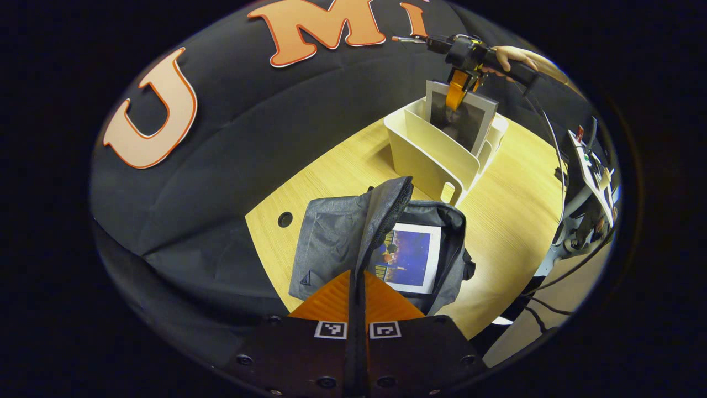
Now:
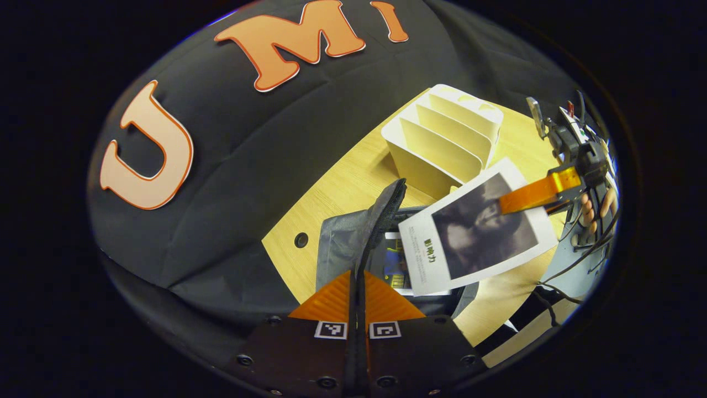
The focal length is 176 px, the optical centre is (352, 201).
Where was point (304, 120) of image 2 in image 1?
[310, 99]
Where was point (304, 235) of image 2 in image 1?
[288, 215]
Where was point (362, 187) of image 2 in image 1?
[355, 173]
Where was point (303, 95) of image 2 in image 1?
[315, 75]
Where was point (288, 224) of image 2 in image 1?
[274, 201]
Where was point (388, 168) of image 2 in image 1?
[384, 159]
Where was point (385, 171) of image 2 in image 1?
[381, 161]
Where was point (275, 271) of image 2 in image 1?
[253, 250]
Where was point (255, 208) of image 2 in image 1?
[244, 182]
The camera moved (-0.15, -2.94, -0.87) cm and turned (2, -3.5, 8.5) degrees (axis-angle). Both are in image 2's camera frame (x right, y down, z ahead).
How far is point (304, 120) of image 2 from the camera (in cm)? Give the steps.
Match in image 1: (310, 99)
Lens distortion: too large to triangulate
Estimated depth ≈ 42.9 cm
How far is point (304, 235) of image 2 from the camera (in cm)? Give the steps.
Match in image 1: (288, 215)
Lens distortion: small
Without the rotation = (288, 215) rotated by (-2, 3.5, -8.5) degrees = (303, 229)
Disparity in y = 229 - 235 = -6 px, too small to triangulate
Estimated depth ≈ 55.6 cm
